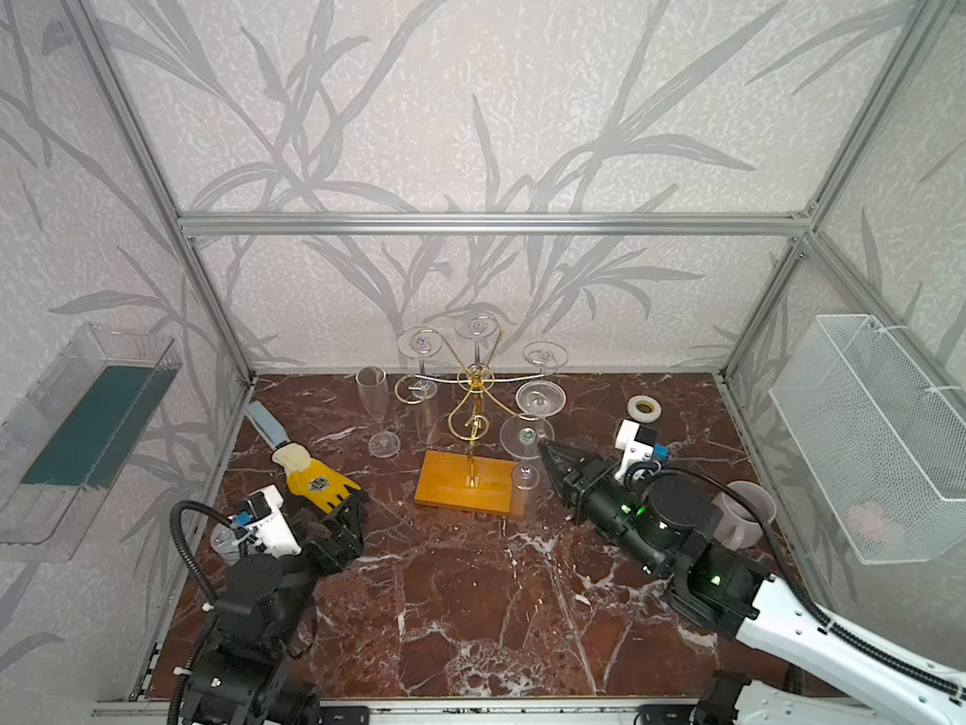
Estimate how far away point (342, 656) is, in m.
0.827
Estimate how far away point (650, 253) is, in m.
1.052
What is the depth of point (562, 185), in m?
0.939
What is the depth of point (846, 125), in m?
0.854
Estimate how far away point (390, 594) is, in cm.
89.5
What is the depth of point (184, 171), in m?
0.902
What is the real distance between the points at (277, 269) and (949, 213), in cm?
113.4
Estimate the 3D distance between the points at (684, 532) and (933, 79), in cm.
80.5
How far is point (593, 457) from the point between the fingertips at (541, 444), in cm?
7.5
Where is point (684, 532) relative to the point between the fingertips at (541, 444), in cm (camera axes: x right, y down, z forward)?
11.3, 7.6, -17.2
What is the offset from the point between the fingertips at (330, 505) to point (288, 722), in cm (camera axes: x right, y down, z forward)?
-2.6, 25.3, -9.8
